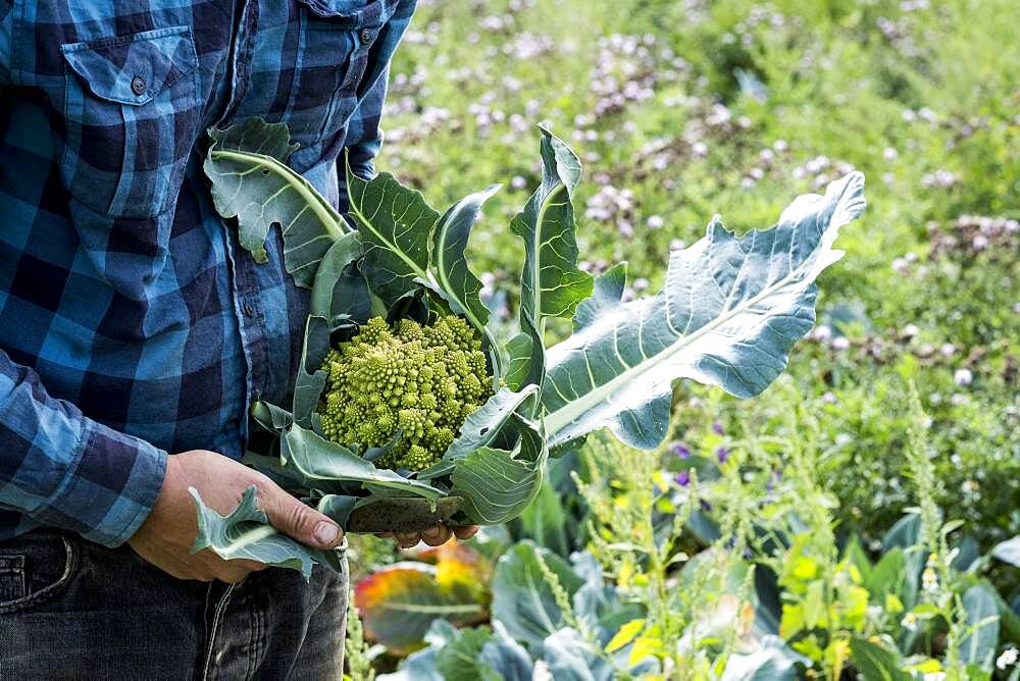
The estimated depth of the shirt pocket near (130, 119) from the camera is 127 centimetres.
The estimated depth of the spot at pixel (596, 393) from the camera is 146 centimetres.
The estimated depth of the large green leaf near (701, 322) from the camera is 149 centimetres.
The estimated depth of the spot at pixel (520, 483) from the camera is 134 centimetres.
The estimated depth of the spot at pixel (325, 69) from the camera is 140 centimetres.
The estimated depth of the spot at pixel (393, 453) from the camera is 138 centimetres.
